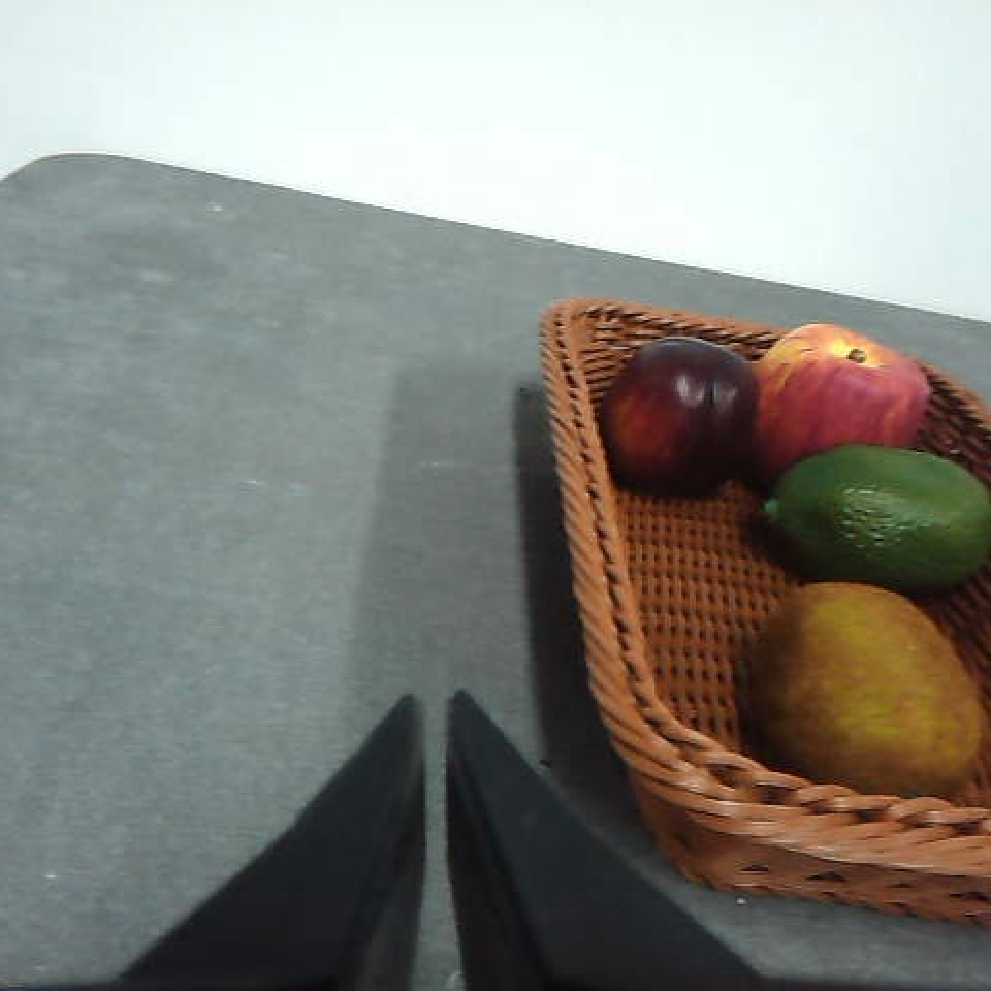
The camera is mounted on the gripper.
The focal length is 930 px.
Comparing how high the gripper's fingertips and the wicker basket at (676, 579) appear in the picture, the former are lower.
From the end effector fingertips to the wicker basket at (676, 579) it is 24.1 centimeters.
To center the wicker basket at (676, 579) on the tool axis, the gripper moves 8.8 centimeters right and 7.9 centimeters down.
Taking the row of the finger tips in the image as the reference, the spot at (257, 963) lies below it.
